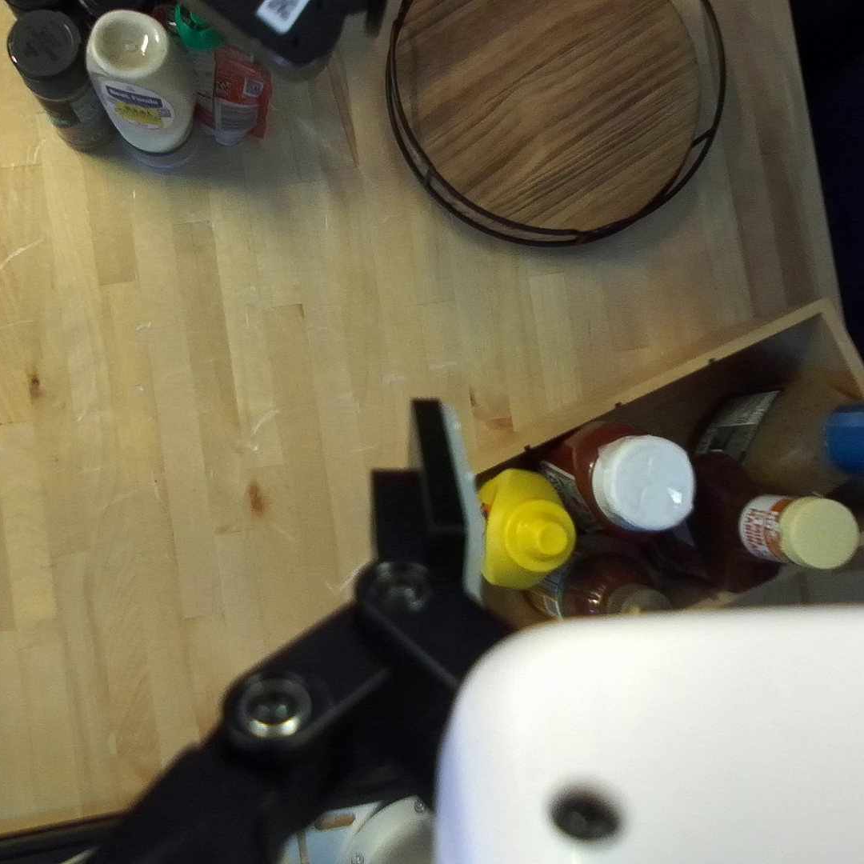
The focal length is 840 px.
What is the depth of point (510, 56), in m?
0.604
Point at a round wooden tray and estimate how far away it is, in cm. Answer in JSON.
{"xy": [558, 114], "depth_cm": 60.4}
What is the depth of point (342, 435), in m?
0.603
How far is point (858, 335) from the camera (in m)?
0.842
